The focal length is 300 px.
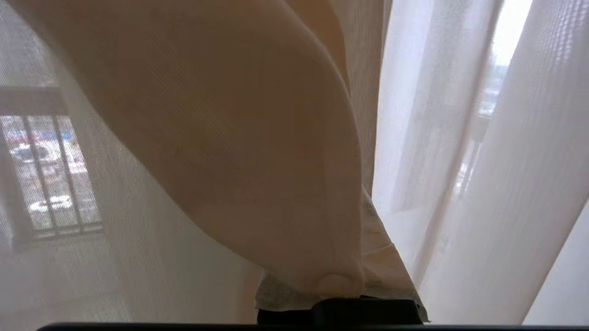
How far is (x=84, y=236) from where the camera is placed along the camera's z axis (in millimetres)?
341

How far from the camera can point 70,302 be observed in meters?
0.369

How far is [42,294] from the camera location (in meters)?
0.354

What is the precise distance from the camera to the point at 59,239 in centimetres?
33.4

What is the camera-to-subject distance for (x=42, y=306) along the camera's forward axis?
14.14 inches

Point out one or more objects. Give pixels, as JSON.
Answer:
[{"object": "thick beige woven drape", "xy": [239, 151]}]

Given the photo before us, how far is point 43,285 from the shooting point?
1.145ft
